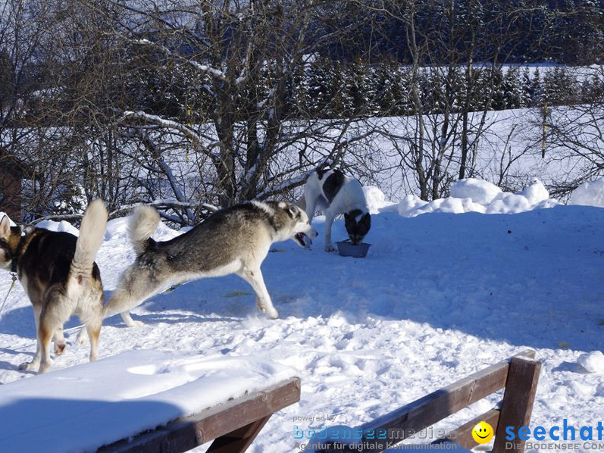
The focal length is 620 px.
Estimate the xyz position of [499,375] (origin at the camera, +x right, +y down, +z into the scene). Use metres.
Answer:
(1.09, 0.82, 3.44)

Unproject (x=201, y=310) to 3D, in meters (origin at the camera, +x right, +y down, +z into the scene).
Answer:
(-1.18, 1.00, 7.36)

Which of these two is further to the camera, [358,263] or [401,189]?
[401,189]

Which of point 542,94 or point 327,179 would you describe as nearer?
point 327,179

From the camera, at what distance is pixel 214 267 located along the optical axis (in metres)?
6.84

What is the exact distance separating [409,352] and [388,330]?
578 mm

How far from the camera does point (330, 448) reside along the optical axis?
2320 millimetres

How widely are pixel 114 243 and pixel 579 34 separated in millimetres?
13488

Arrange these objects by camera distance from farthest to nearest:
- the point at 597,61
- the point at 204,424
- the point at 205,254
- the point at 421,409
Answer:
the point at 597,61, the point at 205,254, the point at 421,409, the point at 204,424

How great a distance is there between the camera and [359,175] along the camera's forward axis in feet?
48.6

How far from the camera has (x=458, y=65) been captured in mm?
17170

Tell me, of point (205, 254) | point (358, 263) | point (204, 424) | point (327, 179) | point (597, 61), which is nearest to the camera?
point (204, 424)

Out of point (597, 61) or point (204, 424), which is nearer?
point (204, 424)

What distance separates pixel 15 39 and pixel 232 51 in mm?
5804

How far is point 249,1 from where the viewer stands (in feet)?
45.2

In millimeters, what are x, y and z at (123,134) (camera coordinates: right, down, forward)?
(-3879, -1997, 13539)

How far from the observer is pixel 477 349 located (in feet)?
18.8

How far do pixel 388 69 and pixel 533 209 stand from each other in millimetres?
5859

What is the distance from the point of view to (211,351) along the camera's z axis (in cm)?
589

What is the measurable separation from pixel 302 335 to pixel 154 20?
951 cm

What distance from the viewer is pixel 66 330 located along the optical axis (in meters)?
6.85

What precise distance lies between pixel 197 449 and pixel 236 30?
11092mm

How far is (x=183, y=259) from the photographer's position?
668 cm
